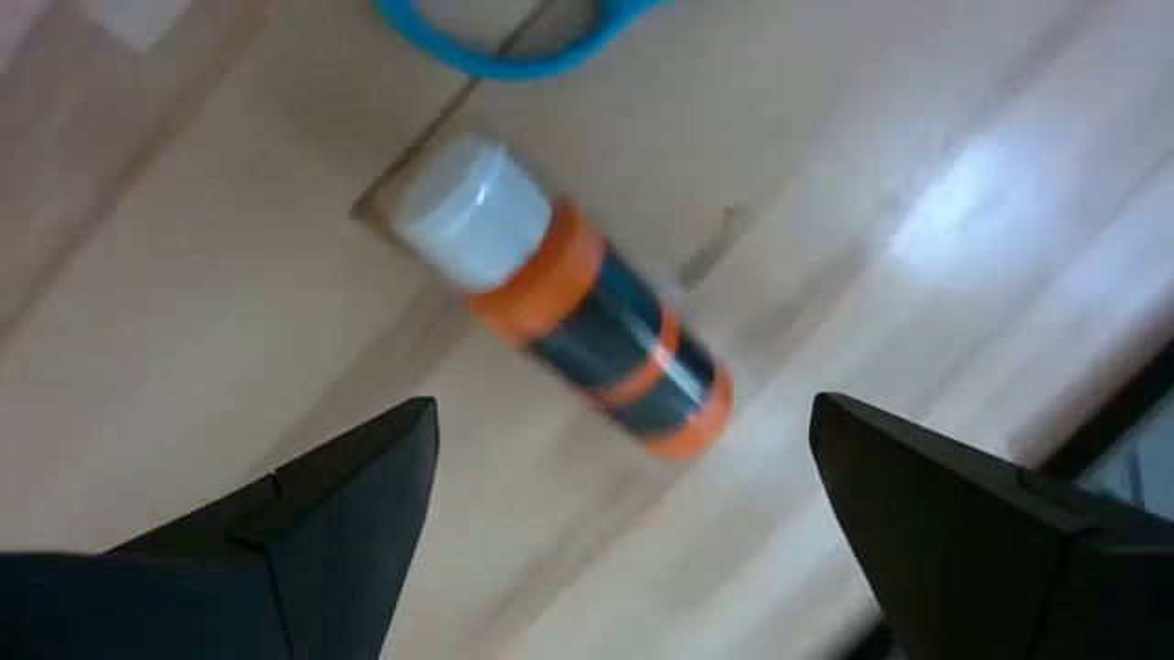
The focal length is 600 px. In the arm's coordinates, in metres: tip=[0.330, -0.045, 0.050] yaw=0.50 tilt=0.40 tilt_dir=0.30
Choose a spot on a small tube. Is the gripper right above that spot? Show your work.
Small tube: pixel (560, 319)
Spot straight below the gripper: (576, 351)
Offset right in the picture ≈ -0.003 m
Offset up in the picture ≈ 0.009 m
Picture right, in the arm's axes = (cos(yaw), sin(yaw)) = (cos(0.50), sin(0.50)) = (0.878, 0.479)
Picture up, in the arm's axes = (-sin(yaw), cos(yaw)) = (-0.479, 0.878)
Move = offset right * picture right + offset up * picture up = -0.003 * (0.878, 0.479) + 0.009 * (-0.479, 0.878) = (-0.007, 0.006) m
Goal = tip + move = (0.330, -0.045) + (-0.007, 0.006) = (0.323, -0.039) m
Length of the move = sqrt((-0.007)^2 + 0.006^2) = 0.009 m
Lined up (within 0.02 m)? 0.009 < 0.02, so yes
